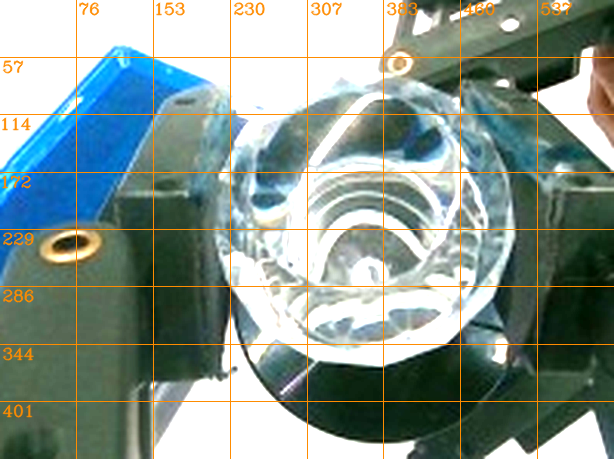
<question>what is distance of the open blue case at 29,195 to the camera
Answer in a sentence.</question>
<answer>The depth is 21.4 cm.</answer>
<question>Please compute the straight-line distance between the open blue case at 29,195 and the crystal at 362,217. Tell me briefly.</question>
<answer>Roughly 15.6 cm in a straight line.</answer>
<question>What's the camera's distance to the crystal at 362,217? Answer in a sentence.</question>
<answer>It's about 9.2 cm away.</answer>
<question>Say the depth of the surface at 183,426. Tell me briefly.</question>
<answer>Somewhere near 19.6 cm.</answer>
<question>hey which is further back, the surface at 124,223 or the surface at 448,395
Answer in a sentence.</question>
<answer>The surface at 448,395 is farther.</answer>
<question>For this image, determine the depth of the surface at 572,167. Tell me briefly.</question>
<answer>Looks like 8.4 cm.</answer>
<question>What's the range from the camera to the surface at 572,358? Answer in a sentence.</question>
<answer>It's 9.0 cm away.</answer>
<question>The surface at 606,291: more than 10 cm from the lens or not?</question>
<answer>No</answer>
